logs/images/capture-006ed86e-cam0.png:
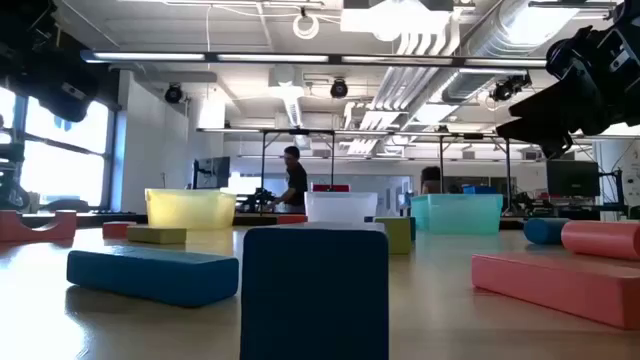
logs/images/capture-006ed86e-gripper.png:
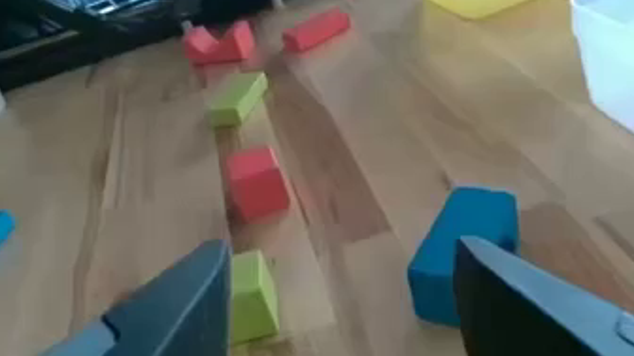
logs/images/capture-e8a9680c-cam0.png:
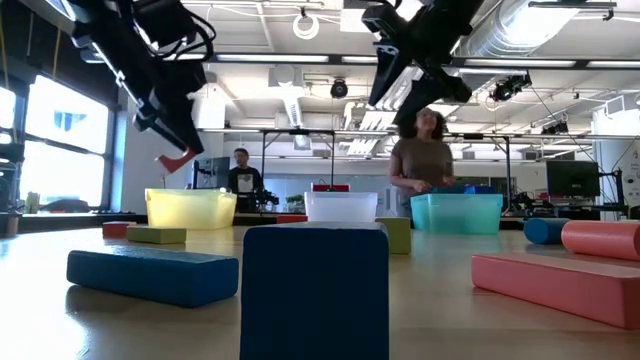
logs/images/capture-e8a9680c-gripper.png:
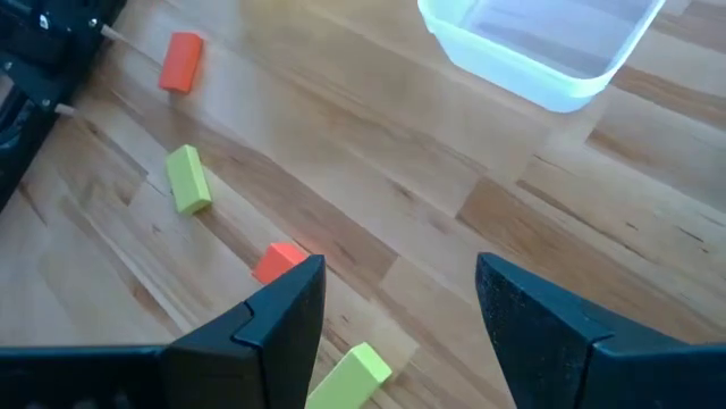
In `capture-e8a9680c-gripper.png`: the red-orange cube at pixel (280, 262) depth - 280mm
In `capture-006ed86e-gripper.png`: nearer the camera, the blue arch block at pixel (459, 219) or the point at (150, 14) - the blue arch block at pixel (459, 219)
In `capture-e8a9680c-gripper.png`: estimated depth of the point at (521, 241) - 254mm
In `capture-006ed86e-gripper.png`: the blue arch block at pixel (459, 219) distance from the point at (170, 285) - 217mm
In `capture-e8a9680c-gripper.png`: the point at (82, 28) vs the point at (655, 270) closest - the point at (655, 270)
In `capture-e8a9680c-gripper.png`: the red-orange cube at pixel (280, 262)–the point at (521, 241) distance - 176mm
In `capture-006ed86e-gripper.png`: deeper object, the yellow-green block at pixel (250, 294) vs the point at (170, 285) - the yellow-green block at pixel (250, 294)
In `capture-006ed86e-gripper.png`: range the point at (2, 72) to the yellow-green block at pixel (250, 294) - 565mm
